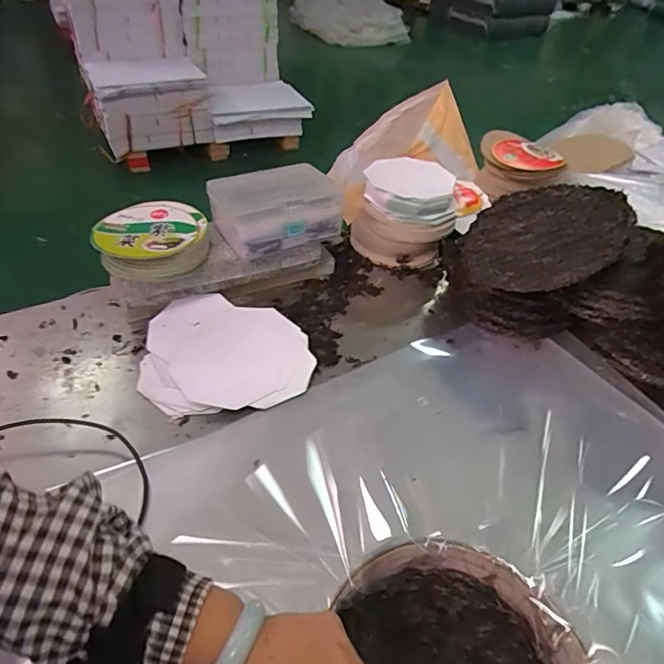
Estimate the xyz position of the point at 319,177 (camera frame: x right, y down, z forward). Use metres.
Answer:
(-0.018, -0.223, 0.724)

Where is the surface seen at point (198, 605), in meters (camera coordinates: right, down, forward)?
(-0.088, 0.180, 0.330)

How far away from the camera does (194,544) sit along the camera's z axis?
460mm

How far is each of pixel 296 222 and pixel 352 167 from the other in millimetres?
744

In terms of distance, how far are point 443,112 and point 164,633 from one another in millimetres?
1201

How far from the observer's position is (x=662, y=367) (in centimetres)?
64.9

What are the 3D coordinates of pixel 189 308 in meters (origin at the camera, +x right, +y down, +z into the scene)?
(-0.205, -0.035, 0.724)

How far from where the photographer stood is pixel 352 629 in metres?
0.420

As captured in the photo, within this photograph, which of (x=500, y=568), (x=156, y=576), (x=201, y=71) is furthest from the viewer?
(x=201, y=71)

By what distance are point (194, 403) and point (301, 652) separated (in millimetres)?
340

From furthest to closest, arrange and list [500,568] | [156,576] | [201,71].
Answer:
1. [201,71]
2. [500,568]
3. [156,576]

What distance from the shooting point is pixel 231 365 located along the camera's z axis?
2.117 ft

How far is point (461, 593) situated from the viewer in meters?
0.443

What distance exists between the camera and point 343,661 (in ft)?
1.056

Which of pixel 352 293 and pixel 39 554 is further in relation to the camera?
pixel 352 293

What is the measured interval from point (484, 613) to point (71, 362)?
558mm

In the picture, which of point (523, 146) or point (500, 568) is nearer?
point (500, 568)

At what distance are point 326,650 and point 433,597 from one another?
152mm

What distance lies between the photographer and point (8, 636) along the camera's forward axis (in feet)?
0.975

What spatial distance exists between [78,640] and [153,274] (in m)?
0.436

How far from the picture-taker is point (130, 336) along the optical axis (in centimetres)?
69.6

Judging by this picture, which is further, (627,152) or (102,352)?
(627,152)

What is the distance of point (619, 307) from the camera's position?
650mm
